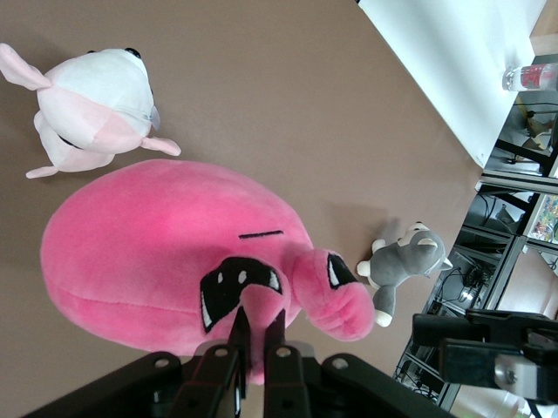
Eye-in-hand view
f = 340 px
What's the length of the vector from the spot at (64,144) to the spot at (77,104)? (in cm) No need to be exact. 11 cm
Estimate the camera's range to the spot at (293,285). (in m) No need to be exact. 0.20 m
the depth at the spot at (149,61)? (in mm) 475 mm
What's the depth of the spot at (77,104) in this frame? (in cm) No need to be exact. 31 cm
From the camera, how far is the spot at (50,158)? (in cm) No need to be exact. 41 cm
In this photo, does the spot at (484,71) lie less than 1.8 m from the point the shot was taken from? yes
